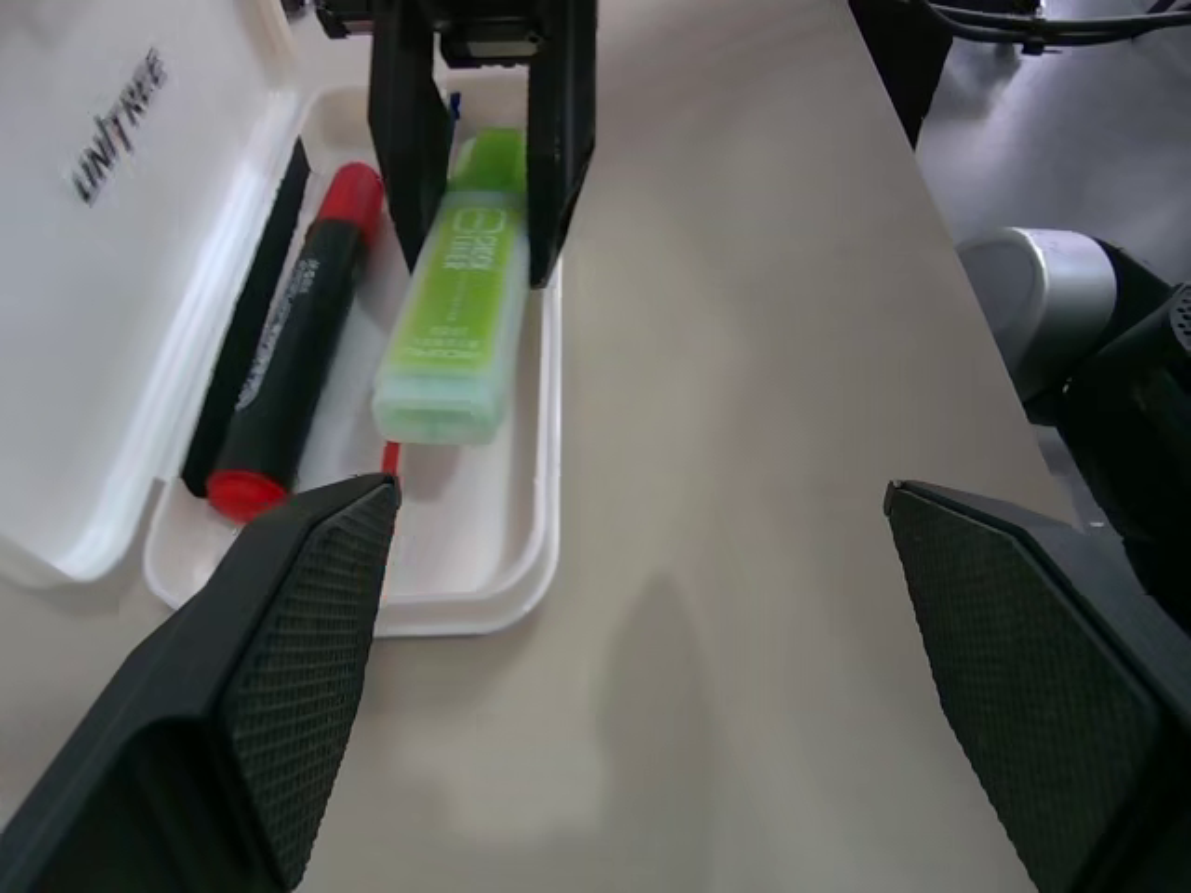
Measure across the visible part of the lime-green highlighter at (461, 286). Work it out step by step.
True size ≈ 2.7 cm
Endpoints: (412, 277), (525, 298)
Apparent size = sqrt((525 - 412)^2 + (298 - 277)^2) = 115 px
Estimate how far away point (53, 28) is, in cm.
14.6
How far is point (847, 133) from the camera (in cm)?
24.7
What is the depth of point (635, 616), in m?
0.146
